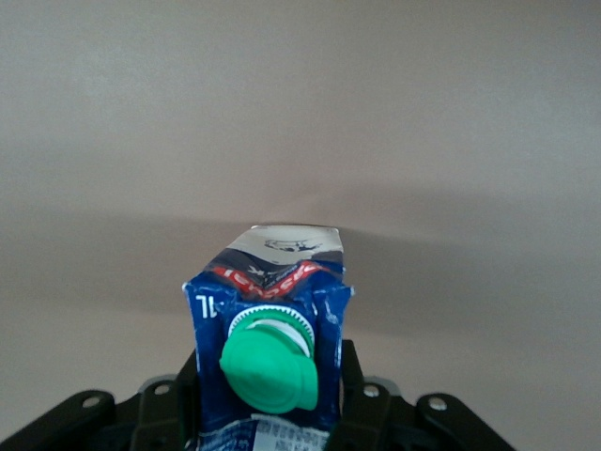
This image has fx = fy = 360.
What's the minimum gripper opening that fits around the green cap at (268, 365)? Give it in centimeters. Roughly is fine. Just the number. 3
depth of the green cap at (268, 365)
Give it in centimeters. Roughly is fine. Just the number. 12
